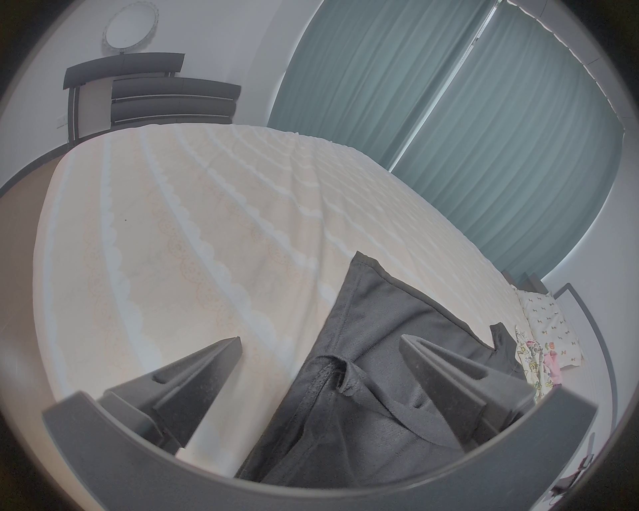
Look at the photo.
- Distance from camera: which is greater, the spot at (232, 245) or the spot at (327, 175)?
- The spot at (327, 175).
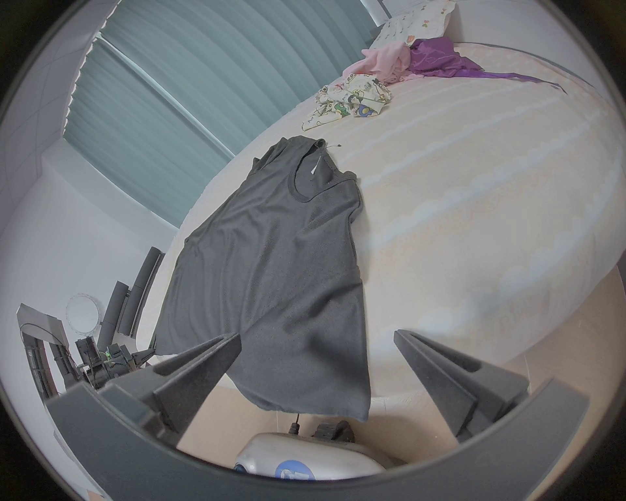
- Distance from camera: which is greater, the spot at (220, 184) or the spot at (242, 131)?
- The spot at (242, 131).
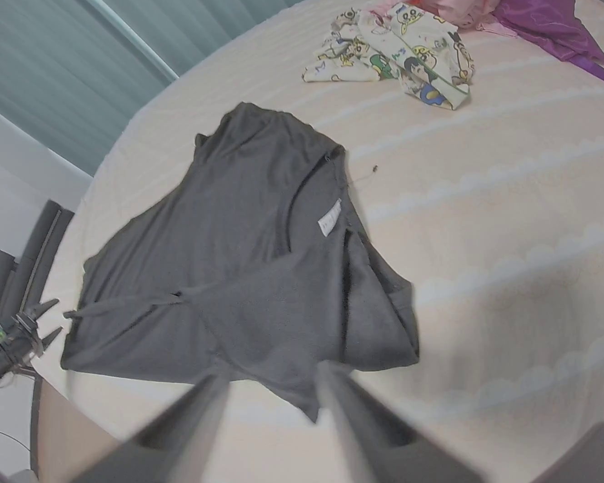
- Distance from camera: which is greater, the spot at (150, 224) or the spot at (159, 75)?
- The spot at (159, 75).
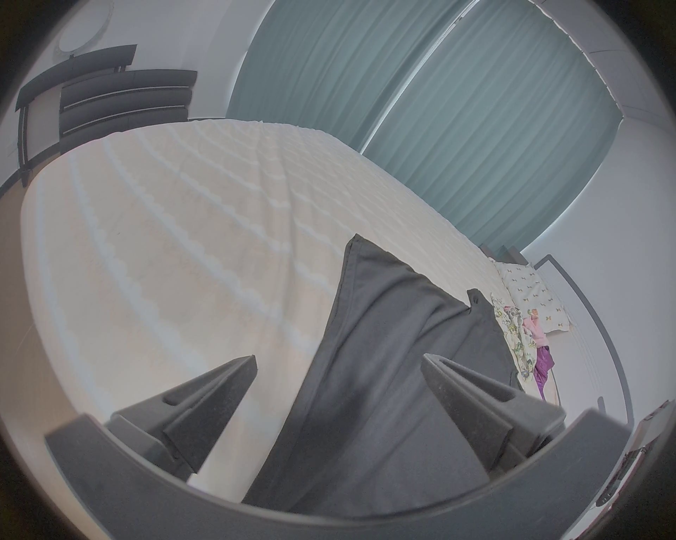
- Distance from camera: which is greater, the spot at (483, 268) or the spot at (243, 196)?
- The spot at (483, 268).
